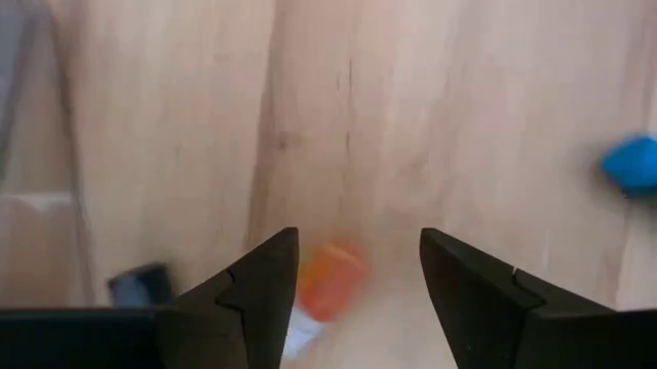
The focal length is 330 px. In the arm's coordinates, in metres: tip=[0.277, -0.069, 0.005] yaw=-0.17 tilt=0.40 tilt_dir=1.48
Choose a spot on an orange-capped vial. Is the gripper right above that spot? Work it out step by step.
Orange-capped vial: pixel (327, 282)
Going straight down, the gripper lands at: (359, 239)
Offset right in the image: about -0.012 m
Offset up in the image: about -0.016 m
Image right, in the arm's axes = (cos(yaw), sin(yaw)) = (cos(-0.17), sin(-0.17)) = (0.986, -0.169)
Image up, in the arm's axes = (-sin(yaw), cos(yaw)) = (0.169, 0.986)
Move = offset right * image right + offset up * image up = -0.012 * (0.986, -0.169) + (-0.016) * (0.169, 0.986) = (-0.015, -0.014) m
Target = tip + move = (0.277, -0.069) + (-0.015, -0.014) = (0.262, -0.083) m
Length of the move = sqrt((-0.015)^2 + (-0.014)^2) = 0.021 m
Lined up (within 0.02 m)? 0.021 >= 0.02, so no
